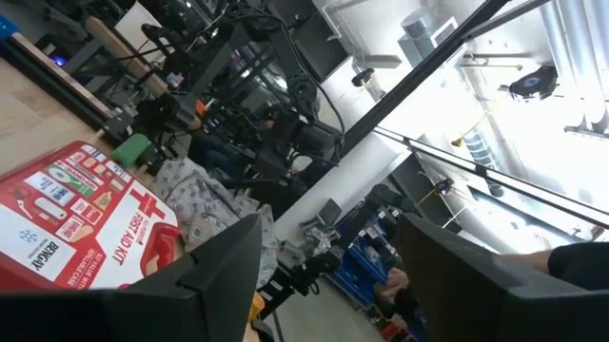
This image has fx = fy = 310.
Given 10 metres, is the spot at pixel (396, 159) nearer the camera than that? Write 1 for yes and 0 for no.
1

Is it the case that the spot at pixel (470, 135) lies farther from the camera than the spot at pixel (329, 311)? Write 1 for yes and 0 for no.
0

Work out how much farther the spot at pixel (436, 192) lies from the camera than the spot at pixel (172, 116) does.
roughly 4.32 metres

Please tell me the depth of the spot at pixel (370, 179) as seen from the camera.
roughly 4.81 metres

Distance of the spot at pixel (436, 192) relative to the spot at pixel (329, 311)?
roughly 2.50 metres

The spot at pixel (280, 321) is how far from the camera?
roughly 2.76 metres

